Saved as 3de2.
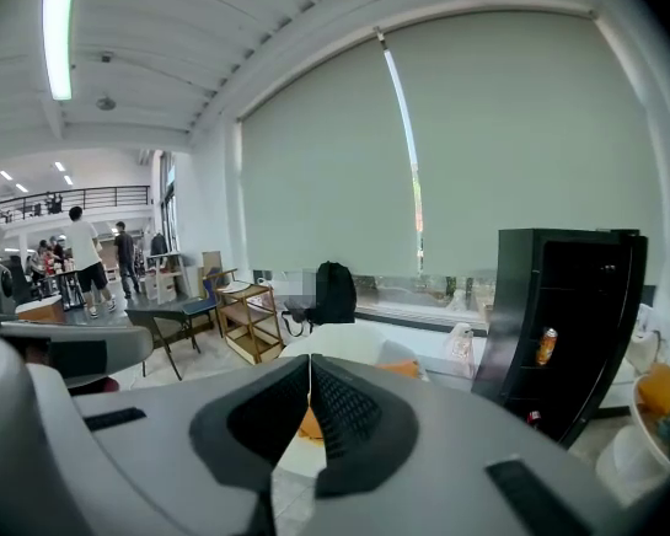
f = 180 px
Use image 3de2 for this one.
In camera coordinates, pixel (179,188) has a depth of 2.4 meters.
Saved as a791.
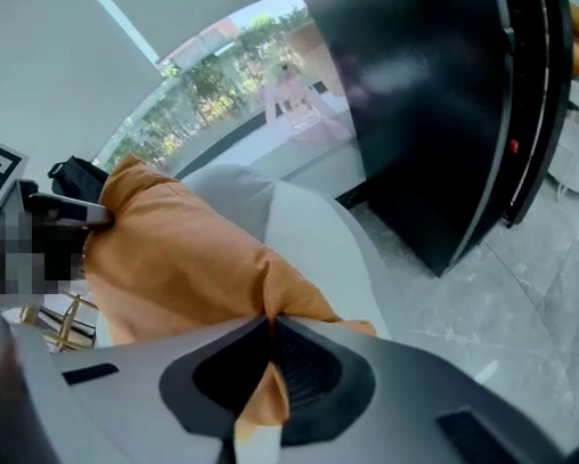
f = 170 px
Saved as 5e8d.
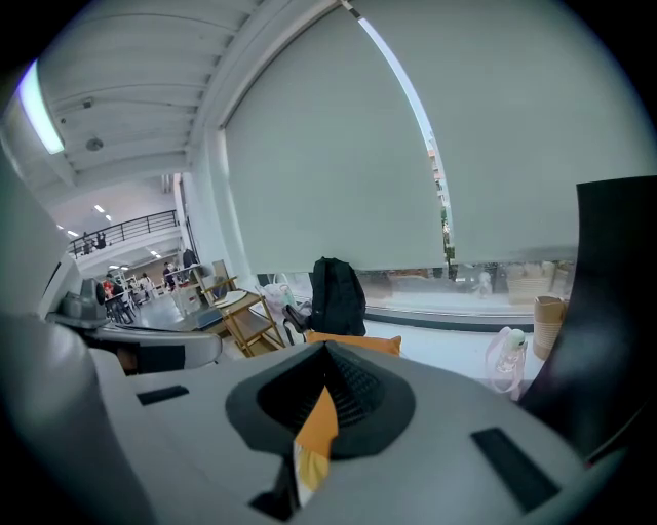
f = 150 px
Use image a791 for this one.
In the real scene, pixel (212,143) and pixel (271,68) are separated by 0.4 meters, point to point.
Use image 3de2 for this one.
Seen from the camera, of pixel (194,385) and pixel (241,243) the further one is pixel (241,243).
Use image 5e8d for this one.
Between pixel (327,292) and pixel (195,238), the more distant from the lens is pixel (195,238).
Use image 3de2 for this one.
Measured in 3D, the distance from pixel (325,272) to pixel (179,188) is 3.2 meters.
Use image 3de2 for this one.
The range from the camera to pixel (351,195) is 1.2 meters.
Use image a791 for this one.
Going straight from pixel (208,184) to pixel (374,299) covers 0.3 meters.
